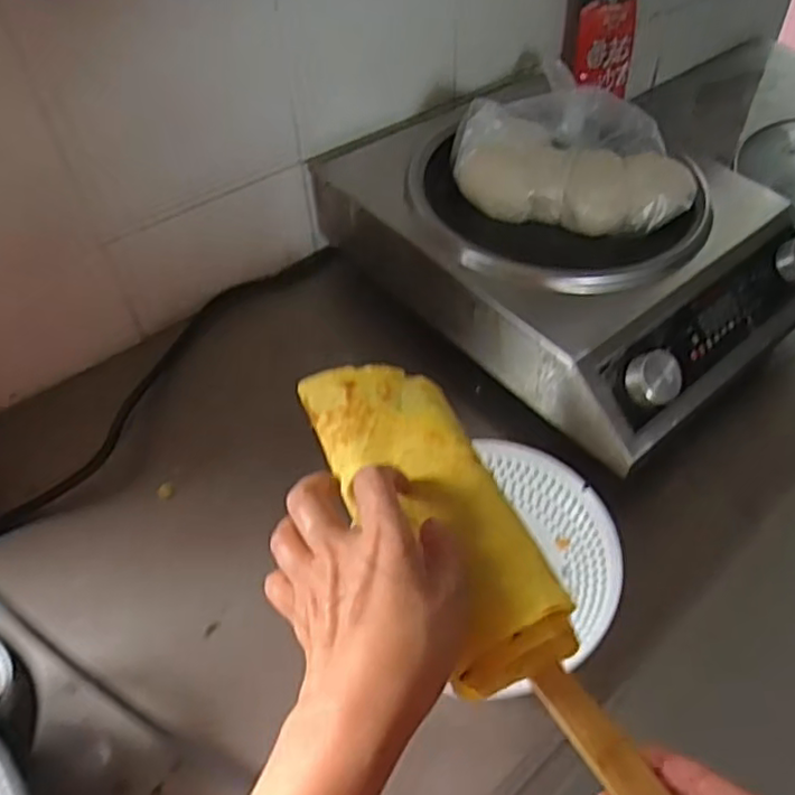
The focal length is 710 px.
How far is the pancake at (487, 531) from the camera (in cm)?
41.5
